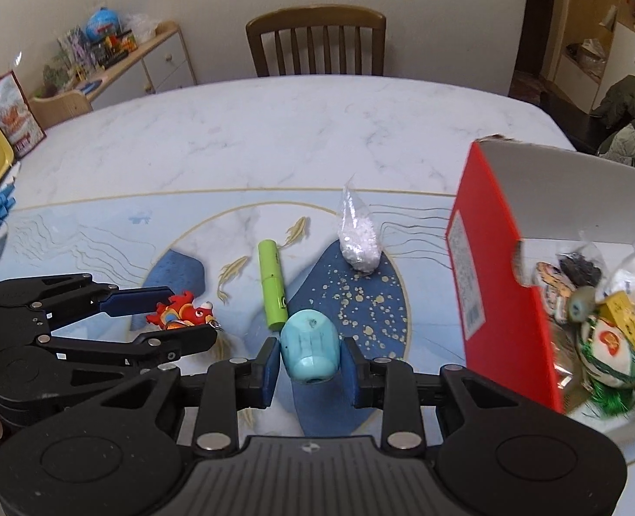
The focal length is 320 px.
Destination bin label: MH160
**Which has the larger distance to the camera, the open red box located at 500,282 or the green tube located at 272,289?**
The green tube.

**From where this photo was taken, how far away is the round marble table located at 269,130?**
Approx. 41.5 centimeters.

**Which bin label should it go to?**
MH160

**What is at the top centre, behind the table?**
It is a wooden chair with a slatted back.

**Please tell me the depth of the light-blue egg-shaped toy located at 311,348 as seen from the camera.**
Approx. 13.7 centimeters.

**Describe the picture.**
Black robot grippers reach over a marble-look table, with a light-blue rounded object between one pair of jaws, a green tube and other small items nearby, and an open red box of assorted things on the right.

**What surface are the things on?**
A white marble-look table with a patterned mat

